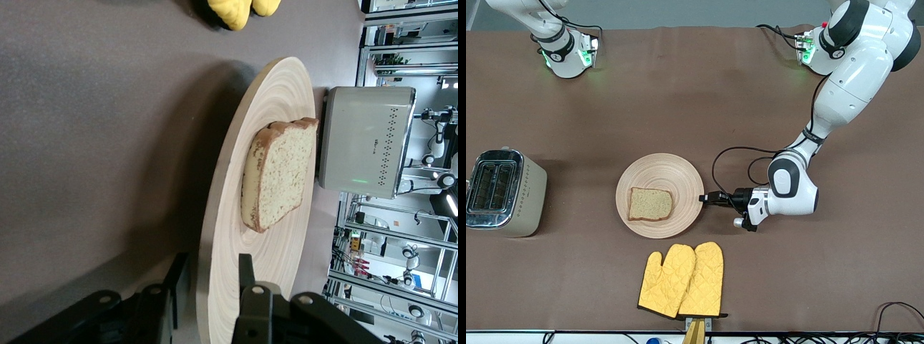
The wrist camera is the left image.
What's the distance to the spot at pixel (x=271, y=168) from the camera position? 10.0 inches
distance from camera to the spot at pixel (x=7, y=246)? 4.1 inches
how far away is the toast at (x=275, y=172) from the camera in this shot 10.5 inches
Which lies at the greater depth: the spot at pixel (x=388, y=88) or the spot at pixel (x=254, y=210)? The spot at pixel (x=388, y=88)
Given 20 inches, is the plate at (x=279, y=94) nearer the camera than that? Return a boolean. True
